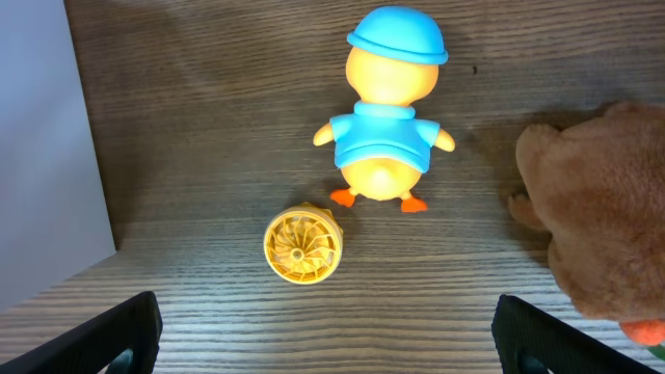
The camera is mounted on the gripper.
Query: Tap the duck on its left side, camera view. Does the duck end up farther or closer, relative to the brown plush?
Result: Closer
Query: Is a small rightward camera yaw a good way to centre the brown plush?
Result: Yes
